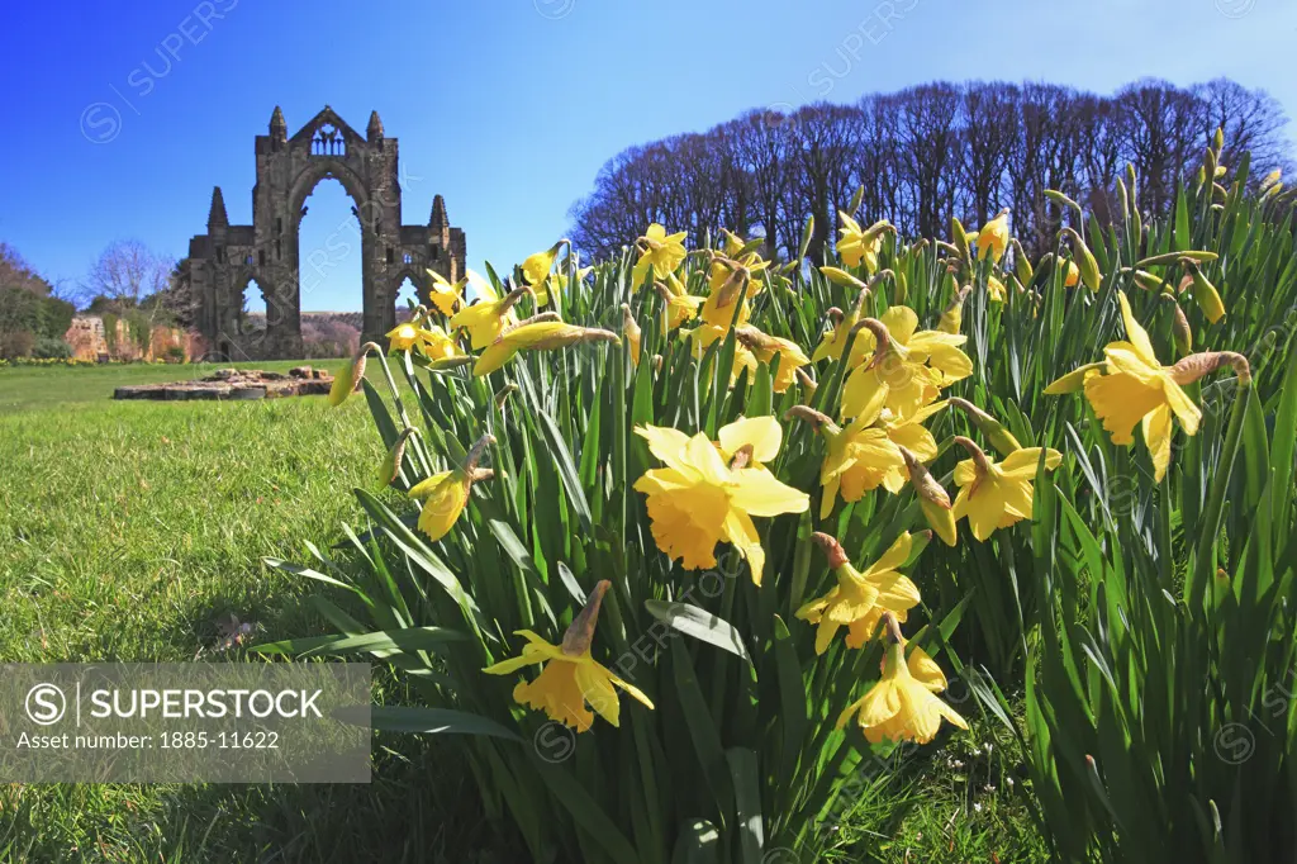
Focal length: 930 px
1. Estimate the yellow daffodil @ (1145, 388)'s real width, not how big it looks in the image. Measure in centimeters. Round it. Answer in JSON.
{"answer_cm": 10}
2. Estimate the true distance between the yellow daffodil @ (1145, 388) and the green leaf @ (436, 721). Measure in centimeters. Round it. Answer in JSON.
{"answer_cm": 43}
3. Can the hand, opened 3 centimetres, get around the green leaf @ (436, 721)? Answer in JSON.
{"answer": true}
